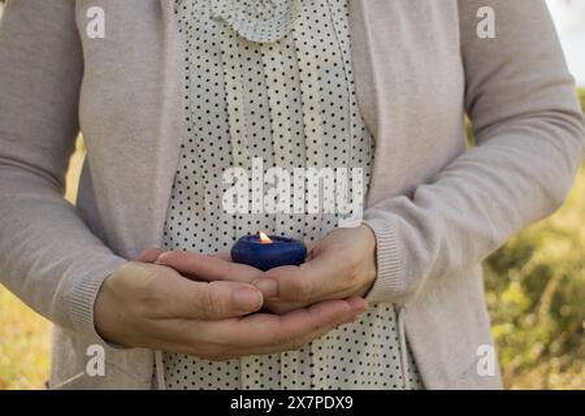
Q1. If I'm looking through this camera, how far away is the blue candle? Answer in a sentence.
A1. The distance from the camera to the blue candle is 811 mm.

Q2. If I'm looking through this camera, how far away is the surface at (294, 165)? Answer in a sentence.
A2. The distance from the camera to the surface at (294, 165) is 874 mm.

Q3. If I'm looking through this camera, how far away is the surface at (551, 51)? Answer in a sentence.
A3. The distance from the camera to the surface at (551, 51) is 924 mm.

